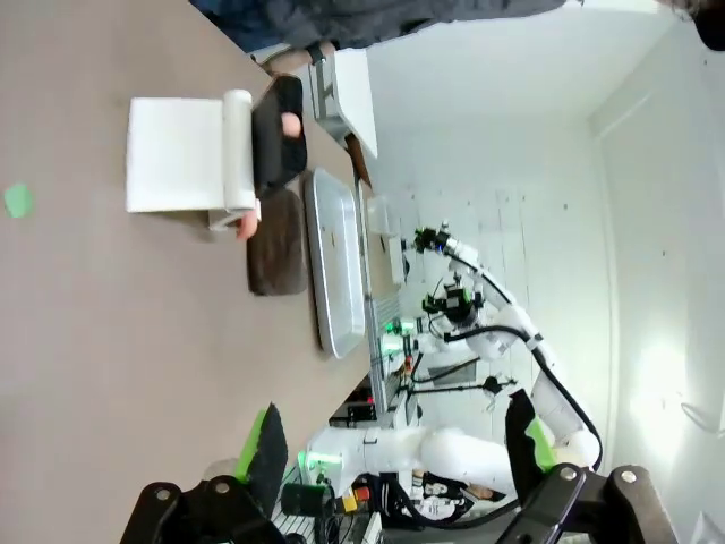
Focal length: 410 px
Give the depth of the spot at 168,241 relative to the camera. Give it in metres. Estimated at 0.349 m.
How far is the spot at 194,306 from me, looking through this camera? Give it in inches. It's roughly 15.1 in from the lens.
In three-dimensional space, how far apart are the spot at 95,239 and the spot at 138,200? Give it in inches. About 2.1 in.
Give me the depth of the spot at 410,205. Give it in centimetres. Roughly 380.7 cm.
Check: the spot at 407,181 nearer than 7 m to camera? Yes
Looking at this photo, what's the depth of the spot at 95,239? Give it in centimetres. That's 26.1 cm.
